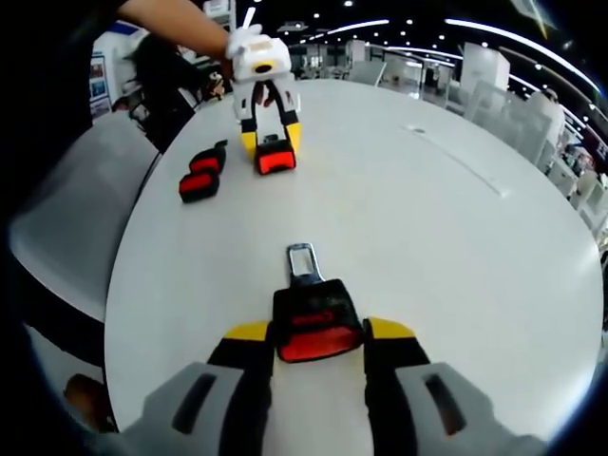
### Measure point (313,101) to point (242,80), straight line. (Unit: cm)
49.4cm

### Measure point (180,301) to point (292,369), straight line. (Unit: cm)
10.6cm

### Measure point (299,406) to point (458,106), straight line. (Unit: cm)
337.6cm

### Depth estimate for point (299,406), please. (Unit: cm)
8.9cm

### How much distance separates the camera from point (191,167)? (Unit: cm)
23.7cm

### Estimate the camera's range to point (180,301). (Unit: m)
0.136m

